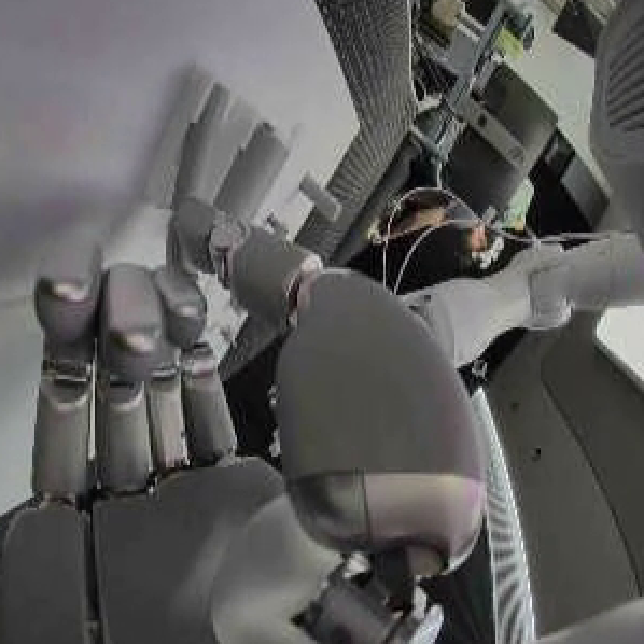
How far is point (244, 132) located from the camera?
0.13 m

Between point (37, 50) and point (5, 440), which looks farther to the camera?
point (5, 440)

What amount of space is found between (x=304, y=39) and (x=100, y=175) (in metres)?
0.14

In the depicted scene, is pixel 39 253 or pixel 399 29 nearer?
pixel 39 253

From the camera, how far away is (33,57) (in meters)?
0.04

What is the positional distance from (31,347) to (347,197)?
51.0cm

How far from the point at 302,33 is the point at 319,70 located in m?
0.04

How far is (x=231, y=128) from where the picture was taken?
12.4cm

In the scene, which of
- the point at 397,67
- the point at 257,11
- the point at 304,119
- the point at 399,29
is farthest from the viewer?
the point at 397,67

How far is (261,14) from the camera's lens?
0.11 meters

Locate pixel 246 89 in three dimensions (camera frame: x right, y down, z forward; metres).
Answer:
(-0.036, -0.101, 0.132)

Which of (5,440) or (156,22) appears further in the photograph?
(5,440)

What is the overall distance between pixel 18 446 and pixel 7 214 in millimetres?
158

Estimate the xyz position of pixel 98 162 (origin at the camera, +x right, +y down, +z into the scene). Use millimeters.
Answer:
(-85, -51, 82)

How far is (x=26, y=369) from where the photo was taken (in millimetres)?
98

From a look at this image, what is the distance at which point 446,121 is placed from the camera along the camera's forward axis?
1082 millimetres

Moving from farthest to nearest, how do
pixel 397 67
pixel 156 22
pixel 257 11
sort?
pixel 397 67 → pixel 257 11 → pixel 156 22

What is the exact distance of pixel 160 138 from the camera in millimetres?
104

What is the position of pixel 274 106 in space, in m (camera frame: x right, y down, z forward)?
(-0.025, -0.111, 0.163)

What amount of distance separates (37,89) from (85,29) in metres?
0.02

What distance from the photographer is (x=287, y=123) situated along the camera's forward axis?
0.19 metres

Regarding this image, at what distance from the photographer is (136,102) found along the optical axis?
8.2cm

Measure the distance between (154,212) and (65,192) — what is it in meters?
0.05
